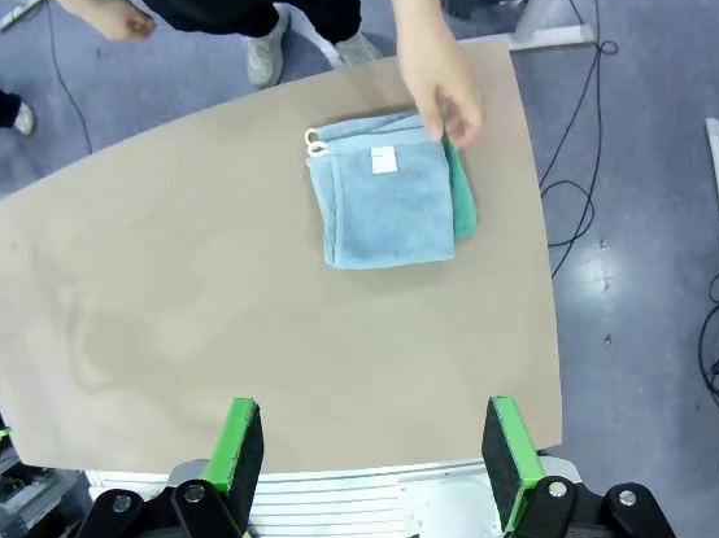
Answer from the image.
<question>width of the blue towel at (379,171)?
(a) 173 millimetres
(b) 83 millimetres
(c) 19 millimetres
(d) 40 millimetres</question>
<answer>(a) 173 millimetres</answer>
